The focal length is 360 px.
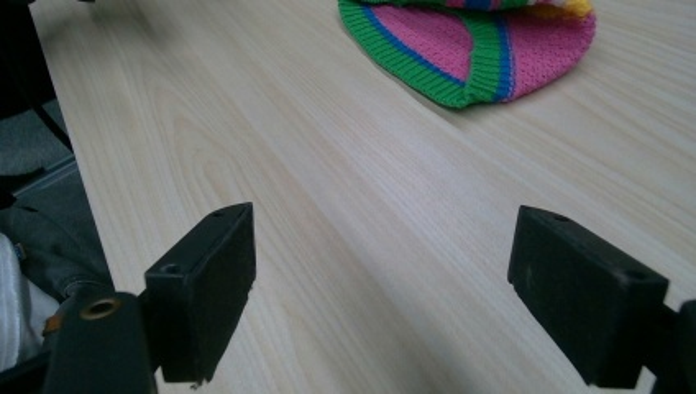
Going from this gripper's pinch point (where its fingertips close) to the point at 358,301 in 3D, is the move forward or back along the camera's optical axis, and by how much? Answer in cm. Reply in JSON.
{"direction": "forward", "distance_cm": 4.3}

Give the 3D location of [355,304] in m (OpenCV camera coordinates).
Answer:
(0.003, 0.047, 0.154)

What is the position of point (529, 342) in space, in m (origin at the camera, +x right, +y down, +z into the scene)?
(0.069, 0.056, 0.135)

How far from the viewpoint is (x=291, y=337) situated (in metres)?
0.152

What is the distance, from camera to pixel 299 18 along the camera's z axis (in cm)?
27.7

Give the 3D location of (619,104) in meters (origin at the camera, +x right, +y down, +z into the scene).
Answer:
(0.142, -0.048, 0.185)

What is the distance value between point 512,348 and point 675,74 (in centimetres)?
17.4

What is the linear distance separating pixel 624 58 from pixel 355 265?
0.629 ft

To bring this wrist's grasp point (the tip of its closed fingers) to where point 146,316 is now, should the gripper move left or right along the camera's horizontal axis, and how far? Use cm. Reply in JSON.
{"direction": "left", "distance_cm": 4.5}

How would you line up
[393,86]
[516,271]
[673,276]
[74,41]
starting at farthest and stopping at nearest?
[74,41] > [393,86] > [673,276] > [516,271]

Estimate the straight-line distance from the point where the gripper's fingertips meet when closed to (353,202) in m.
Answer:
0.070

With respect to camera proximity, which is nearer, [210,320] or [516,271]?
[210,320]

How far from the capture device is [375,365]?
0.461 feet

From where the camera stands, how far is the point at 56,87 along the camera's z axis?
0.285 metres

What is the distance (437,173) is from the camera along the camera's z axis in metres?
0.182

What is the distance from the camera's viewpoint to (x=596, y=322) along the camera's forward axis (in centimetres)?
6.8

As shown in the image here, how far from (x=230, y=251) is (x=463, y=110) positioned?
0.163 meters

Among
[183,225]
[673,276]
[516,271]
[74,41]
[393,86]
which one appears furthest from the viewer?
[74,41]

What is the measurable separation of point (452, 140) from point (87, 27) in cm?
35.4

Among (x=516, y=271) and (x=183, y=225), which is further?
(x=183, y=225)

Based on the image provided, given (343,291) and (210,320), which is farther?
(343,291)

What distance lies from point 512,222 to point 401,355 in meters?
0.077

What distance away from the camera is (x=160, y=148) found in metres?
0.227

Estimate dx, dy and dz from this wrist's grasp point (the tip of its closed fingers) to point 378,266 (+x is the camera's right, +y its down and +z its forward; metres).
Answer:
(0.005, 0.025, 0.049)

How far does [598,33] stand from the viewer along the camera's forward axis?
21.4 cm

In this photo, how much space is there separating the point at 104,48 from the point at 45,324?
0.227 metres

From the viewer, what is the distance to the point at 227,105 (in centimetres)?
23.7
